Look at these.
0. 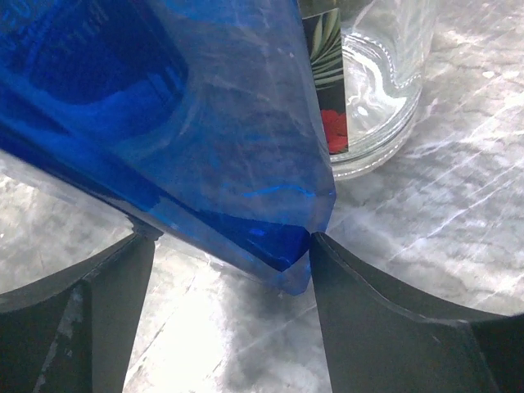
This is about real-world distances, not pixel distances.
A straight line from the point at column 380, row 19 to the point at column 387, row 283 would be 16.7 centimeters long.
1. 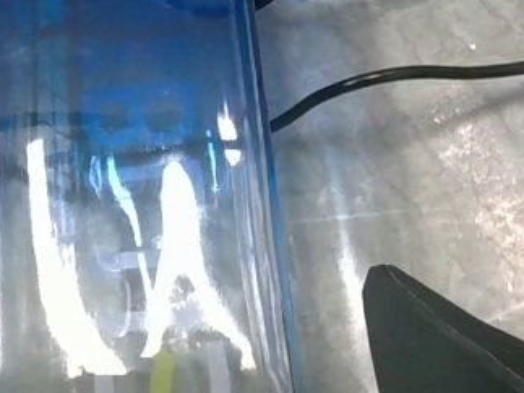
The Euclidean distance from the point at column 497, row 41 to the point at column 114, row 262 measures 12.4 centimeters.
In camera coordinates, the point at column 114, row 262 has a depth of 12.8 centimeters.
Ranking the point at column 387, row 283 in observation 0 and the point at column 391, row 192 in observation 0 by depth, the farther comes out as the point at column 391, row 192 in observation 0.
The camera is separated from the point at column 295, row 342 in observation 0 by 17.1 centimeters.
